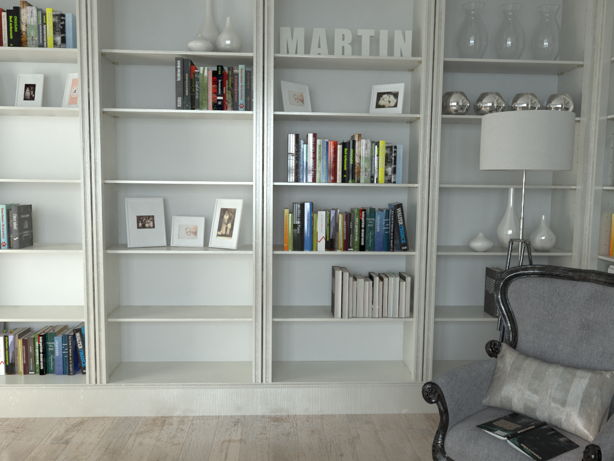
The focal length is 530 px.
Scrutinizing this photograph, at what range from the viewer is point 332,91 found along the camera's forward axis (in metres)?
3.41

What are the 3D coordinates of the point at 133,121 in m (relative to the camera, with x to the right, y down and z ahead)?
(-1.10, -0.69, 3.36)

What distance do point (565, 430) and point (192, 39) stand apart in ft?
9.57

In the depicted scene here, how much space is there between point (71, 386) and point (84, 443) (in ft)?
1.38

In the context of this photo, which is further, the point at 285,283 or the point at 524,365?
the point at 285,283

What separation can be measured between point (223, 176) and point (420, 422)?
6.32ft

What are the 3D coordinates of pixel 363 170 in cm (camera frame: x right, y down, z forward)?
(33, -36, 318)

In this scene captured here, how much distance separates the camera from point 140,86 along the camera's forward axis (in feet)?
11.0

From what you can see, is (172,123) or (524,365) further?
(172,123)

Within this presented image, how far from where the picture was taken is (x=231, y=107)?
121 inches

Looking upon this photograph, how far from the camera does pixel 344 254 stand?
318cm

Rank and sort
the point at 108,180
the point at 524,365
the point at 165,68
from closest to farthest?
the point at 524,365, the point at 108,180, the point at 165,68

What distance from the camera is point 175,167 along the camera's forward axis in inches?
134

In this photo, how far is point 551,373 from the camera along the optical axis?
2186 millimetres

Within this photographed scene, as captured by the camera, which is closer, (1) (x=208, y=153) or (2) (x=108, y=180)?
(2) (x=108, y=180)

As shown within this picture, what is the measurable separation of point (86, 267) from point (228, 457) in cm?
133

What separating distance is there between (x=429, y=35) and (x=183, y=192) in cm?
177

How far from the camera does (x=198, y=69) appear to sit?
3158 millimetres

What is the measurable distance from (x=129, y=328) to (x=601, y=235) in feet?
9.86

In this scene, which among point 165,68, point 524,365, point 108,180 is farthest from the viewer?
point 165,68

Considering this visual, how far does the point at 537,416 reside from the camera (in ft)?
7.09

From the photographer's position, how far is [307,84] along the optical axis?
3.40 m

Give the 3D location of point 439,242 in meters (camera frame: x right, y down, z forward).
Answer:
(0.88, 0.08, 3.54)
